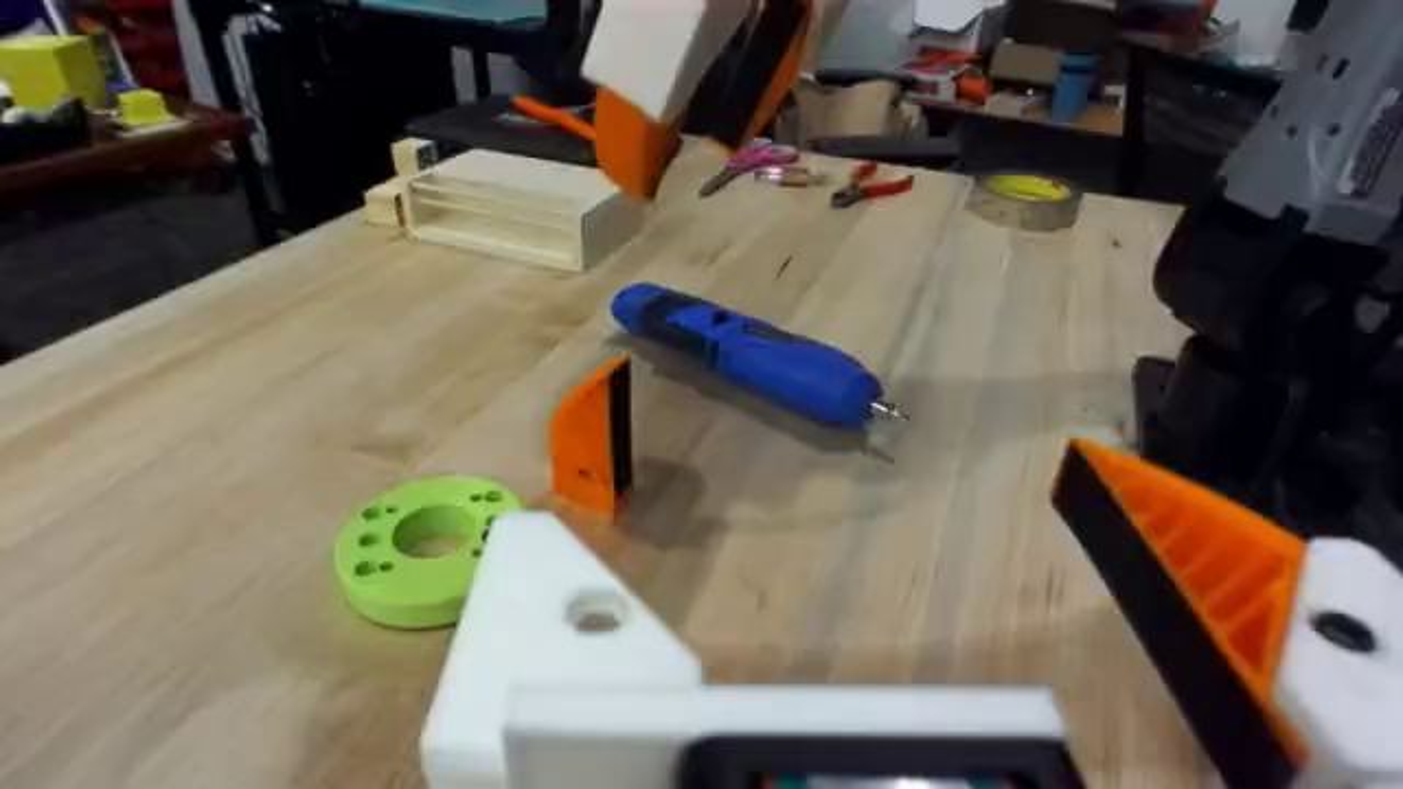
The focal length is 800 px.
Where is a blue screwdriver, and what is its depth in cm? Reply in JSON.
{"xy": [796, 371], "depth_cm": 47.6}
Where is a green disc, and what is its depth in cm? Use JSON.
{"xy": [411, 540], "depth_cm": 38.9}
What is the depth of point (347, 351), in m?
0.55
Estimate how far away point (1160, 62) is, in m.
1.46
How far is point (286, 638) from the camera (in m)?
0.35
